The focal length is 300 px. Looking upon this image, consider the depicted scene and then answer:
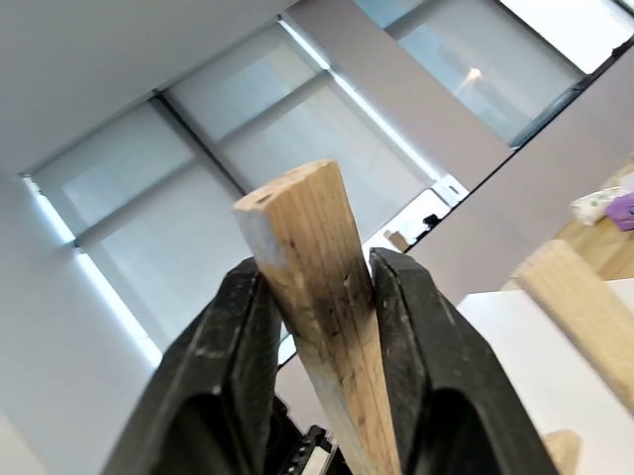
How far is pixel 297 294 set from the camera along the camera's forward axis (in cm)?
7.5

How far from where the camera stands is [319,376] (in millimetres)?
90

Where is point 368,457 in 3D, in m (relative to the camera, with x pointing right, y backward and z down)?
(0.015, -0.099, 0.069)

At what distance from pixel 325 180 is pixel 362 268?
0.091 feet

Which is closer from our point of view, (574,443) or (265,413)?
(265,413)

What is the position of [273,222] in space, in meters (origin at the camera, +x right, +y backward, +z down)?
(-0.011, -0.068, -0.006)

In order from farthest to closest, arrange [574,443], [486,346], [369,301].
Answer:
1. [574,443]
2. [369,301]
3. [486,346]

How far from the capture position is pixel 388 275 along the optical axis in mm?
76

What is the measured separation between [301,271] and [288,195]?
1.9 cm

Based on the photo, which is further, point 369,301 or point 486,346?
point 369,301

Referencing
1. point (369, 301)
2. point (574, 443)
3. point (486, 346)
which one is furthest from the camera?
point (574, 443)

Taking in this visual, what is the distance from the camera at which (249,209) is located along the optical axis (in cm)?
6.8

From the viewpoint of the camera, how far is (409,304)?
64 mm

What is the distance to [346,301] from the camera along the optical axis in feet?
0.278

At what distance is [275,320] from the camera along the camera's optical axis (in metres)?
0.085

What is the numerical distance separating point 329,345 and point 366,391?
0.025 m

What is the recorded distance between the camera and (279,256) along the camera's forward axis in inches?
2.80

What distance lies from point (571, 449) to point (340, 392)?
1.321 ft

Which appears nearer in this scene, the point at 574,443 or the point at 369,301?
the point at 369,301

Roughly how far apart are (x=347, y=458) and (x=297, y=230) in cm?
10.1

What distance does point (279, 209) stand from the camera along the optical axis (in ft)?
0.228

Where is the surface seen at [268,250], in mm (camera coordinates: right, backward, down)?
(-13, -72, 1)

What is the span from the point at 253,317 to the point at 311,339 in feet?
0.075
